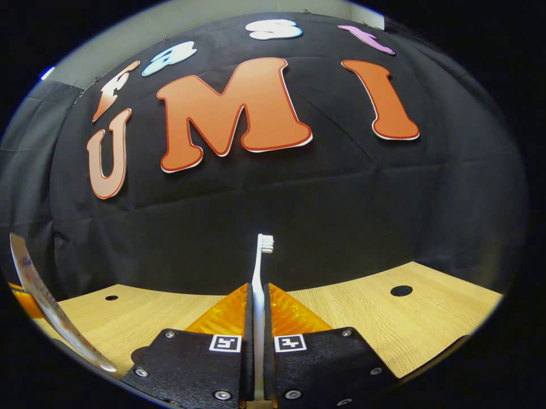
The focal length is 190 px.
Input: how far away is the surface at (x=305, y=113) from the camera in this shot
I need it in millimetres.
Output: 356 mm
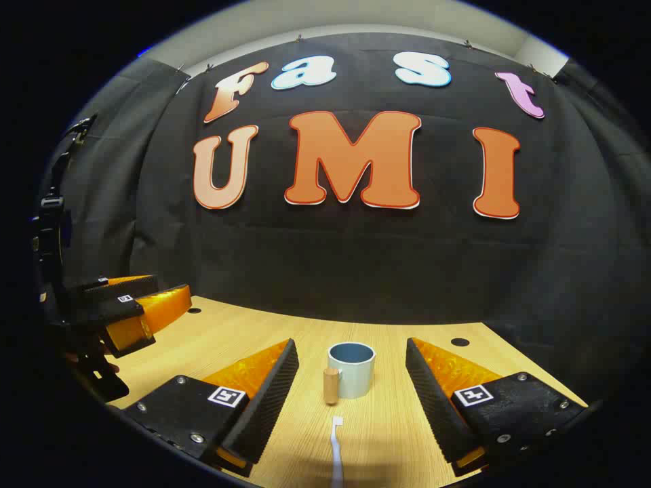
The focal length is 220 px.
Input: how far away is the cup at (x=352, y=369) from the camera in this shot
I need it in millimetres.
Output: 253 mm
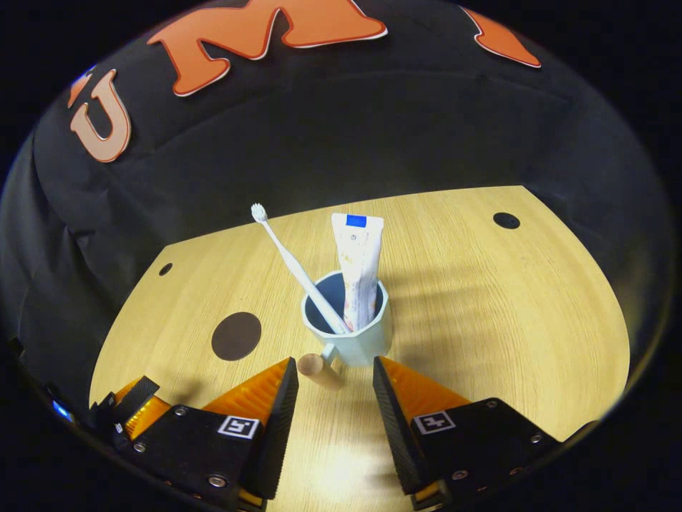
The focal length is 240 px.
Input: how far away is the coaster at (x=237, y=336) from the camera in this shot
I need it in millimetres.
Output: 291 mm
